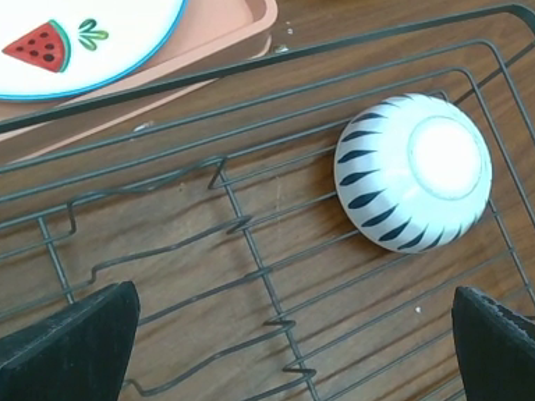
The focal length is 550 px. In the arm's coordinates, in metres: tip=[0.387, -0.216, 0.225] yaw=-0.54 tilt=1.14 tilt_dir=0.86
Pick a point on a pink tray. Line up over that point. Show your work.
Pink tray: pixel (227, 20)
Spot straight below the gripper: (189, 327)
Offset right in the picture ≈ 0.010 m
Offset up in the picture ≈ 0.209 m
Picture right, in the arm's axes = (cos(yaw), sin(yaw)) = (cos(-0.54), sin(-0.54)) = (0.858, -0.514)
Picture up, in the arm's axes = (-sin(yaw), cos(yaw)) = (0.514, 0.858)
Move = offset right × picture right + offset up × picture up = 0.010 × (0.858, -0.514) + 0.209 × (0.514, 0.858) = (0.116, 0.174) m
Goal = tip + move = (0.387, -0.216) + (0.116, 0.174) = (0.503, -0.042) m
Distance to move = √(0.116² + 0.174²) = 0.209 m
Already lined up (within 0.02 m)? 0.209 ≥ 0.02, so no
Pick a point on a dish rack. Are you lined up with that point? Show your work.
Dish rack: pixel (293, 398)
Spot straight below the gripper: (189, 327)
Offset right in the picture ≈ 0.069 m
Offset up in the picture ≈ -0.044 m
Picture right, in the arm's axes = (cos(yaw), sin(yaw)) = (cos(-0.54), sin(-0.54)) = (0.858, -0.514)
Picture up, in the arm's axes = (-sin(yaw), cos(yaw)) = (0.514, 0.858)
Move = offset right × picture right + offset up × picture up = 0.069 × (0.858, -0.514) + (-0.044) × (0.514, 0.858) = (0.037, -0.073) m
Goal = tip + move = (0.387, -0.216) + (0.037, -0.073) = (0.424, -0.289) m
Distance to move = √(0.037² + (-0.073)²) = 0.082 m
Lined up (within 0.02 m)? 0.082 ≥ 0.02, so no
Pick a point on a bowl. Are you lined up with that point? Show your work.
Bowl: pixel (414, 171)
Spot straight below the gripper: (189, 327)
Offset right in the picture ≈ 0.121 m
Offset up in the picture ≈ 0.094 m
Picture right, in the arm's axes = (cos(yaw), sin(yaw)) = (cos(-0.54), sin(-0.54)) = (0.858, -0.514)
Picture up, in the arm's axes = (-sin(yaw), cos(yaw)) = (0.514, 0.858)
Move = offset right × picture right + offset up × picture up = 0.121 × (0.858, -0.514) + 0.094 × (0.514, 0.858) = (0.152, 0.018) m
Goal = tip + move = (0.387, -0.216) + (0.152, 0.018) = (0.539, -0.198) m
Distance to move = √(0.152² + 0.018²) = 0.153 m
Lined up (within 0.02 m)? 0.153 ≥ 0.02, so no
